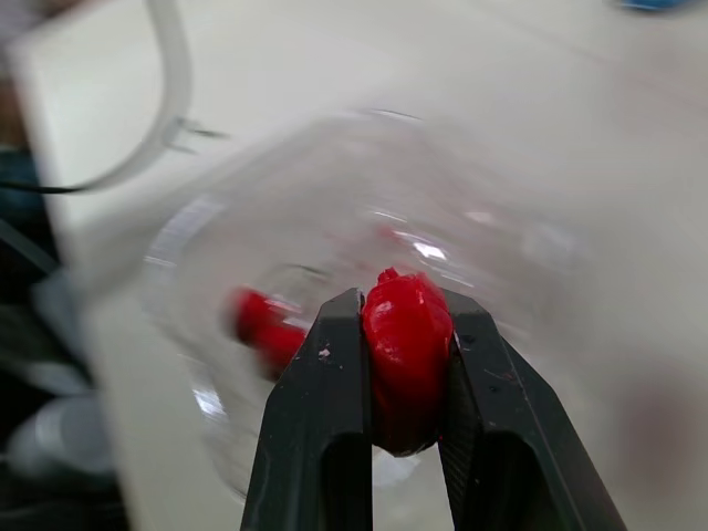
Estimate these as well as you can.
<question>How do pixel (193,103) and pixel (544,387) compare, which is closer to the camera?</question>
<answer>Pixel (544,387)</answer>
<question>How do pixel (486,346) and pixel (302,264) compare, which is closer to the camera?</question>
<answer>Pixel (486,346)</answer>
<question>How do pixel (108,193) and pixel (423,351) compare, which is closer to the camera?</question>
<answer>Pixel (423,351)</answer>
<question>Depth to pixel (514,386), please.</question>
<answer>Around 0.063 m</answer>
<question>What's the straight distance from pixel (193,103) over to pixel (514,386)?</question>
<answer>Around 0.398 m</answer>
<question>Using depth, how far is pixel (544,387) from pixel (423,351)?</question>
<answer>Around 0.019 m</answer>
